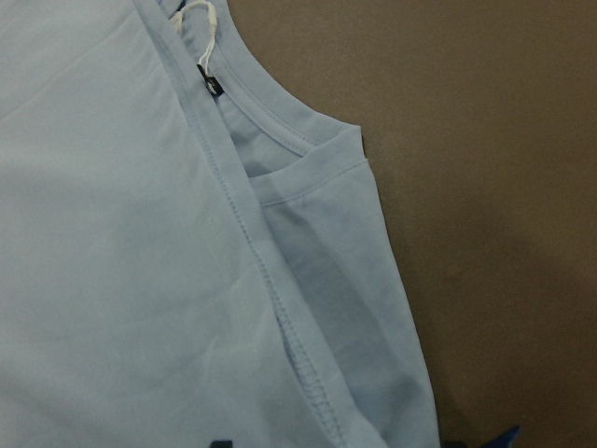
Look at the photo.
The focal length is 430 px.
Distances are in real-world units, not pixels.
The vector from the point at <215, 172> to the point at <113, 259> has a length of 2.7 inches.
Depth-wise, of the point at <271, 247> and the point at <28, 70>, the nearer is the point at <271, 247>.
The distance of the point at <271, 247> from the point at <28, 70> is about 9.7 inches.
The camera sees the point at <246, 195> at a depth of 8.3 inches.
